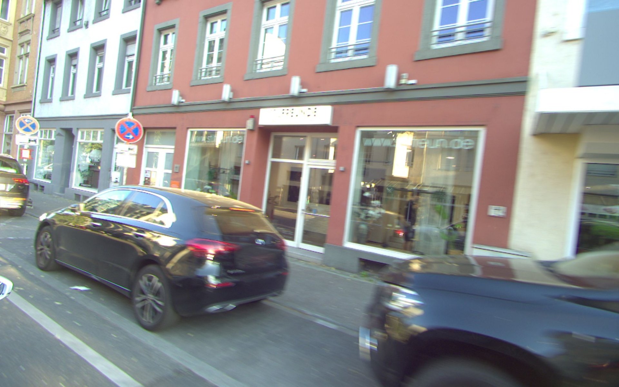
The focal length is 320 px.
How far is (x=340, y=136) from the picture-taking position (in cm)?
701

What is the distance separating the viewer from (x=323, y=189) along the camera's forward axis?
42.4 feet

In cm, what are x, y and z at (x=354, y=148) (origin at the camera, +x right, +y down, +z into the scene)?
(95, -112, 688)

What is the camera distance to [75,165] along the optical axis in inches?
549

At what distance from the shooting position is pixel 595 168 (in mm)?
5186

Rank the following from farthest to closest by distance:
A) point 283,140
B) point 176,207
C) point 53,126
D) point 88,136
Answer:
point 53,126
point 88,136
point 283,140
point 176,207

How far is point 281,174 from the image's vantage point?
13.7 m

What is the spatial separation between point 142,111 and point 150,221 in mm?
8587

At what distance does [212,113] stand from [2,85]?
60.0 feet

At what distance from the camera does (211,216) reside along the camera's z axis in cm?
345

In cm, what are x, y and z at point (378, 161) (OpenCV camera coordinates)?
(237, -140, 1125)

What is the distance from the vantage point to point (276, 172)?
1386cm

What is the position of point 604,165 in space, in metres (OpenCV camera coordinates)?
(4.37, -0.52, 4.73)

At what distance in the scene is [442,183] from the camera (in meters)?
6.81

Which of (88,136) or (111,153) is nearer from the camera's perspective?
(111,153)

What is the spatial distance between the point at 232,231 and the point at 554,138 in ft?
16.9

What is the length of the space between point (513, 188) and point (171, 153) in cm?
986

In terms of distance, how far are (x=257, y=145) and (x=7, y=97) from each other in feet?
65.1

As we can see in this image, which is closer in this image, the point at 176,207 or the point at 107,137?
the point at 176,207

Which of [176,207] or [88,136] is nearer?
[176,207]

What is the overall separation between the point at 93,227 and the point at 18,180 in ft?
22.8

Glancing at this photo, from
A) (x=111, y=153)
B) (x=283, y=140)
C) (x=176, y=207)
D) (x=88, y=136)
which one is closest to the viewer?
(x=176, y=207)

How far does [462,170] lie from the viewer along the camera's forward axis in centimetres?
1049
